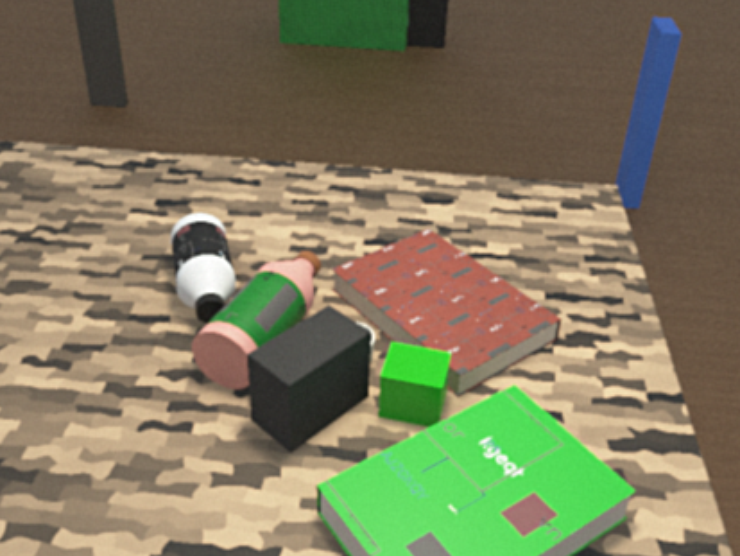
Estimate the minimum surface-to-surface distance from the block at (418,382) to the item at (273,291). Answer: 108 mm
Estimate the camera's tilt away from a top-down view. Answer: 53°
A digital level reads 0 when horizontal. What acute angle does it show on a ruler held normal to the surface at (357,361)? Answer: 0°
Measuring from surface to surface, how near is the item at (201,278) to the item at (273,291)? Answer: 6 mm
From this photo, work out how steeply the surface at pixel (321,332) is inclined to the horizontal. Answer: 0°
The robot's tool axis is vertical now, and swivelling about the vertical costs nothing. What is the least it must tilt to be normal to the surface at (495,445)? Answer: 0°
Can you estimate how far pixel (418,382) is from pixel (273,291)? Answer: 179 mm
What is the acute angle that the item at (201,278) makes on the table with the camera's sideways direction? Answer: 75°
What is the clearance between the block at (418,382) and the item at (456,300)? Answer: 5 mm
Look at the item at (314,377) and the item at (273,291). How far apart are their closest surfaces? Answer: 21 mm
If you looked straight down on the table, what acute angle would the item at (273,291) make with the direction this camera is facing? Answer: 23°
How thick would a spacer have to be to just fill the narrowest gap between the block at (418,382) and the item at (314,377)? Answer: 15 mm
